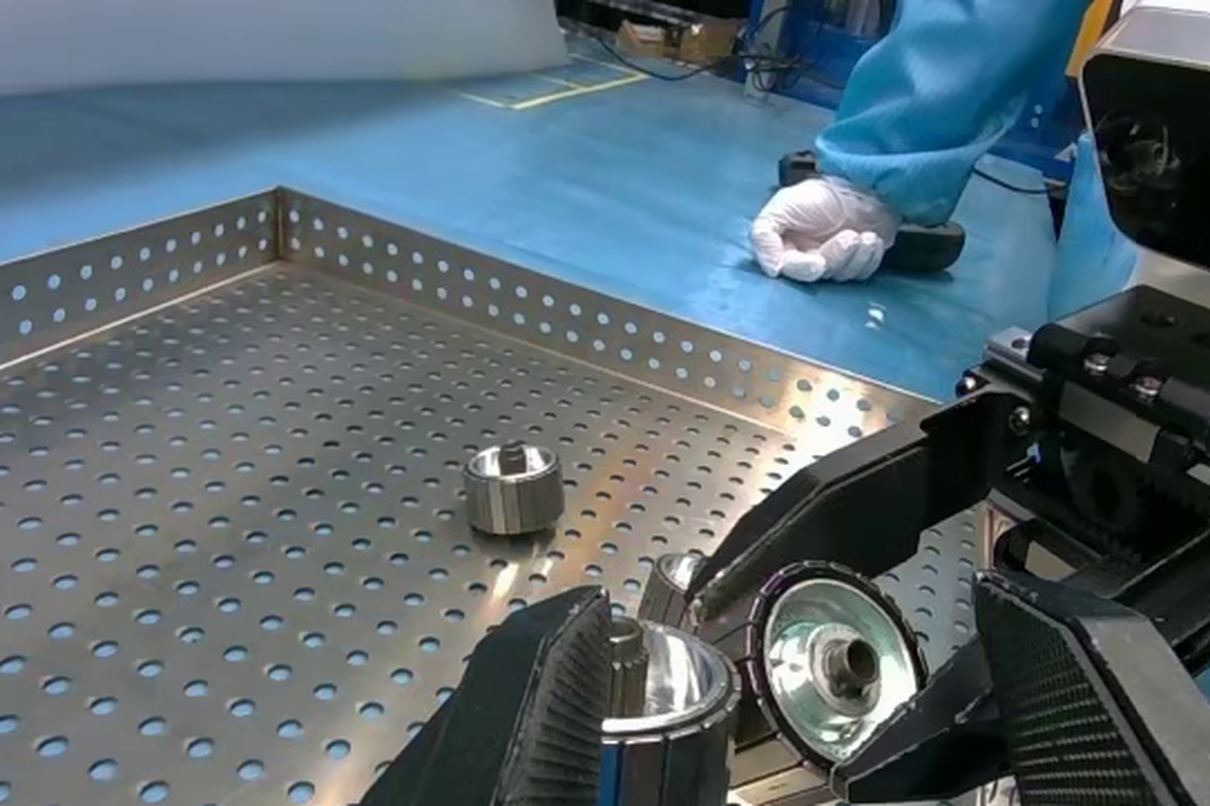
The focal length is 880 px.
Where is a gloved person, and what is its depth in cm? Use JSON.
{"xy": [827, 231], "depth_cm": 69.0}
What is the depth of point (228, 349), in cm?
39.6
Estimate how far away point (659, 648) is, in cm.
12.0
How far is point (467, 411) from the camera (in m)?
0.398
